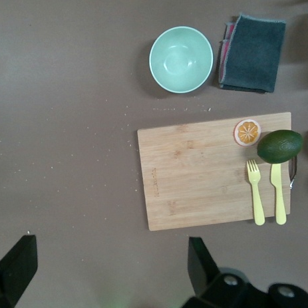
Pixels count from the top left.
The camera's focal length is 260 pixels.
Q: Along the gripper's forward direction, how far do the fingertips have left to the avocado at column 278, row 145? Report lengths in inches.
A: Roughly 13.2 inches ahead of the tips.
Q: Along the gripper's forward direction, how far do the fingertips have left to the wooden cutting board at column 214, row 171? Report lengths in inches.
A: Roughly 15.6 inches ahead of the tips.
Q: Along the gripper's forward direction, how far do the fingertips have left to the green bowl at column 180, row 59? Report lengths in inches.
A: Roughly 14.8 inches ahead of the tips.
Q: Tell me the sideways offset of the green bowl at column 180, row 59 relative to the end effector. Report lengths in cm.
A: 11.2 centimetres right, more or less.
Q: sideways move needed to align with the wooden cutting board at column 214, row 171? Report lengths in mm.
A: Should be 196 millimetres right.
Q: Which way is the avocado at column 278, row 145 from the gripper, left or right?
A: From what I can see, right.
